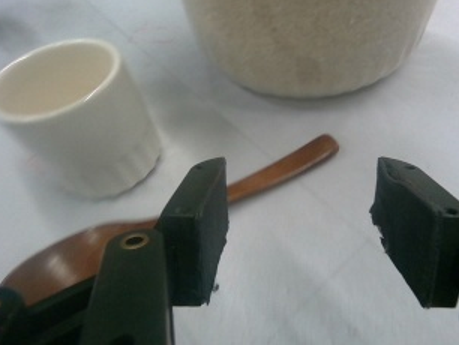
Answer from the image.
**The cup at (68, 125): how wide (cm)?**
5.8 cm

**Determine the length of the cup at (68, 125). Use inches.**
3.3 in

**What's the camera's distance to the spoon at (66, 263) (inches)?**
5.9 in

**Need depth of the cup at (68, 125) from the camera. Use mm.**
144 mm

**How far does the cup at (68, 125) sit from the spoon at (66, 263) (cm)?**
6.4 cm

